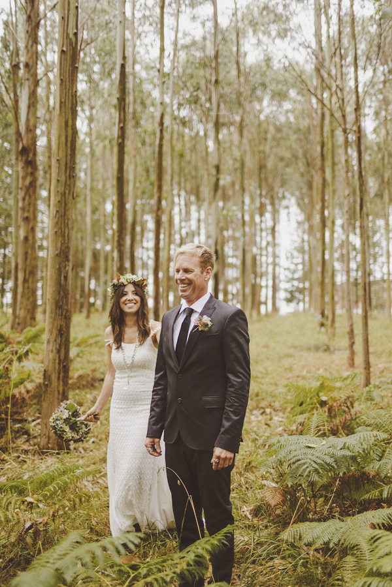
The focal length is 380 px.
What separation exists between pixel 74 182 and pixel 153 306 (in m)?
6.00

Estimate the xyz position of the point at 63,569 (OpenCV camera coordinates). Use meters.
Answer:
(-0.63, 1.32, 1.80)

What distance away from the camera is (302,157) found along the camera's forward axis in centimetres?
2202

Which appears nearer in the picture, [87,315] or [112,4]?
[112,4]

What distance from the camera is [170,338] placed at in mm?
2730

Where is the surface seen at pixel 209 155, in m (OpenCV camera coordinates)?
(0.69, -7.16, 19.52)

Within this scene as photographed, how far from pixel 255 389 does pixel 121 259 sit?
12.5ft

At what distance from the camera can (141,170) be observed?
19484mm

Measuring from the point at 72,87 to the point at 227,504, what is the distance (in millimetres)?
5076

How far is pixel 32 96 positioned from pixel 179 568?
370 inches

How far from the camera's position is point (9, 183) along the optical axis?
15.5 m

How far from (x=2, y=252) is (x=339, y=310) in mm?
32519

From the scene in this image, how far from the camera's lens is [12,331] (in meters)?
7.77

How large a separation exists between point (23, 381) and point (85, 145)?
54.5 ft

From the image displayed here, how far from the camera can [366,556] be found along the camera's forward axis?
7.01 ft

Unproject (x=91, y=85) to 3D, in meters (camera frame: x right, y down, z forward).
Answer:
(-3.94, -7.86, 14.22)

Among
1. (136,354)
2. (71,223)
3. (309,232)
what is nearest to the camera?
(136,354)

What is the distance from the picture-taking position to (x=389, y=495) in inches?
124

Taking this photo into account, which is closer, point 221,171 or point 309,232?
point 221,171

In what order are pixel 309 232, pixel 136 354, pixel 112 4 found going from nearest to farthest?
pixel 136 354 → pixel 112 4 → pixel 309 232

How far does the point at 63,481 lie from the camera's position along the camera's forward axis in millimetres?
3166

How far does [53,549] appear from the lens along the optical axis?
2010mm

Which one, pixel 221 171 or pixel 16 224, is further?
pixel 221 171
